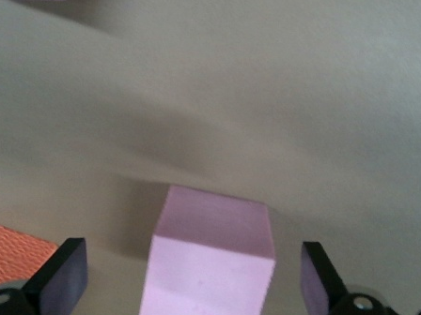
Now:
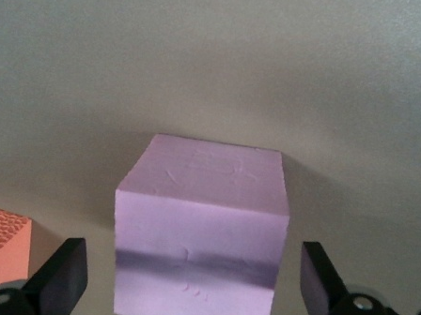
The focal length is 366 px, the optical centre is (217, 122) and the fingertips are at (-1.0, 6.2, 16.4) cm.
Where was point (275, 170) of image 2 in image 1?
[263, 221]
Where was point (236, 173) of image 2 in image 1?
[235, 224]
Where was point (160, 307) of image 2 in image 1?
out of view
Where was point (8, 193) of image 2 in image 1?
[41, 223]
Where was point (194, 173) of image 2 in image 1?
[205, 222]
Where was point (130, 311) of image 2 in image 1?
out of view
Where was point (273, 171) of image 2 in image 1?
[262, 222]
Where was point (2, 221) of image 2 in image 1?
[34, 246]
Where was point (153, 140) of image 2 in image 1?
[170, 190]
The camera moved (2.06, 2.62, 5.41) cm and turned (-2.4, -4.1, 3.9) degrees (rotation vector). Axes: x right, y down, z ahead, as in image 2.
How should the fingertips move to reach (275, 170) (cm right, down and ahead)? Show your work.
In image 1: (263, 221)
Lens distortion: small
Corrected for the turn = (263, 221) rotated by (2.4, 4.1, -3.9) degrees = (295, 202)
Shift in y = 202 - 170 = 32 px
Pixels from centre = 202 - 122 = 80 px
Depth = (focal length * move down - pixels from centre * move ahead) / shift = (366 * 2.62 - 80 * 5.41) / 32 = (958.92 - 432.8) / 32 = 526.12 / 32 = 16.4 cm
Right of the camera = (x - centre x) * depth / focal length = (275 - 217) * 16.4 / 366 = 2.6 cm
Down from the camera = (y - centre y) * depth / focal length = (170 - 122) * 16.4 / 366 = 2.2 cm
From the fingertips = (right, down, depth) - fingertips = (2.6, 2.2, 16.4) - (-1.0, 6.2, 16.4) = (3.6, -4.0, 0.0) cm
Is that point where the fingertips would close? no
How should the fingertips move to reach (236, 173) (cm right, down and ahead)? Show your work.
In image 1: (235, 224)
Lens distortion: small
Corrected for the turn = (235, 224) rotated by (2.4, 4.1, -3.9) degrees = (267, 206)
Shift in y = 206 - 173 = 33 px
Pixels from centre = 206 - 122 = 84 px
Depth = (focal length * move down - pixels from centre * move ahead) / shift = (366 * 2.62 - 84 * 5.41) / 33 = (958.92 - 454.44) / 33 = 504.48 / 33 = 15.3 cm
Right of the camera = (x - centre x) * depth / focal length = (236 - 217) * 15.3 / 366 = 0.8 cm
Down from the camera = (y - centre y) * depth / focal length = (173 - 122) * 15.3 / 366 = 2.1 cm
From the fingertips = (right, down, depth) - fingertips = (0.8, 2.1, 15.3) - (-1.0, 6.2, 16.4) = (1.8, -4.1, -1.1) cm
Is that point where the fingertips would close? no
